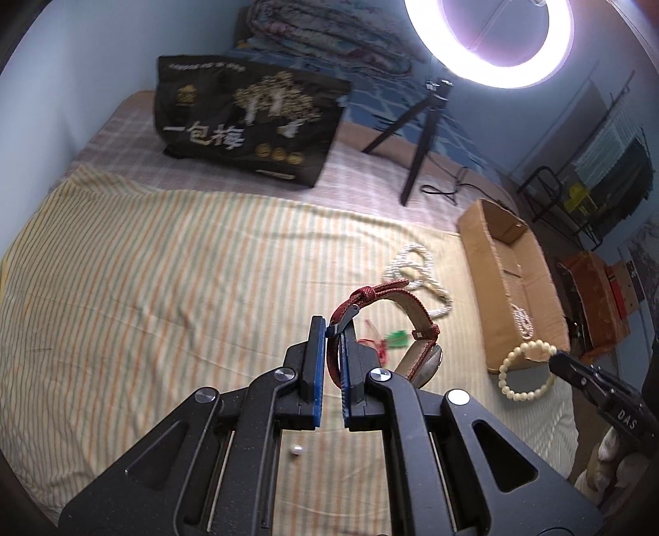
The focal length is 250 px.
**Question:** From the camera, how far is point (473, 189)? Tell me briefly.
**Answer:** Point (473, 189) is at a depth of 50.5 centimeters.

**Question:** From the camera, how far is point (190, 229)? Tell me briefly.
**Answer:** Point (190, 229) is at a depth of 23.4 centimeters.

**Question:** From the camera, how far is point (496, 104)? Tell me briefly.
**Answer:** Point (496, 104) is at a depth of 125.6 centimeters.

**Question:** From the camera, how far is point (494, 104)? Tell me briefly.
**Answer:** Point (494, 104) is at a depth of 126.3 centimeters.

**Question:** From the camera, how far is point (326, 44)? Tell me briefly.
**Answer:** Point (326, 44) is at a depth of 73.0 centimeters.

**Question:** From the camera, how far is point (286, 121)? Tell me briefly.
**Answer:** Point (286, 121) is at a depth of 25.3 centimeters.

